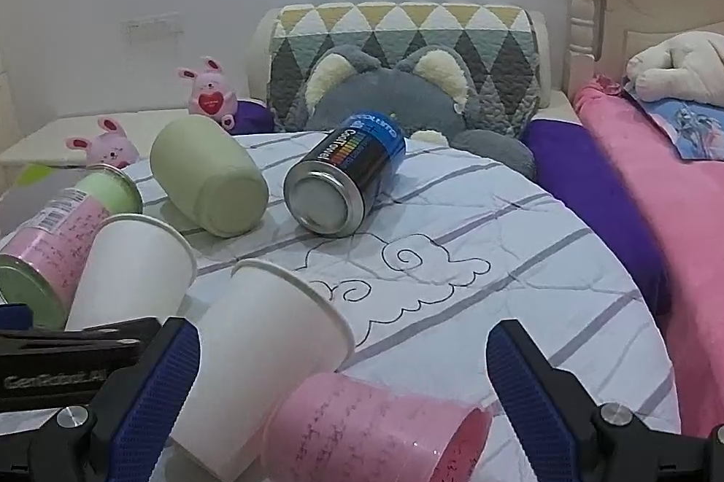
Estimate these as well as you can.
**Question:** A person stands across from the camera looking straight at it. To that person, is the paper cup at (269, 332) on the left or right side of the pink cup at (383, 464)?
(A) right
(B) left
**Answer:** (A) right

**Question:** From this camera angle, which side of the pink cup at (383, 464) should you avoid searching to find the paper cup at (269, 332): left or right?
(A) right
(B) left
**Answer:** (A) right

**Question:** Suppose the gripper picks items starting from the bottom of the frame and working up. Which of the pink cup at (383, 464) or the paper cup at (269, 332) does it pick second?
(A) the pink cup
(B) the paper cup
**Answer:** (B) the paper cup

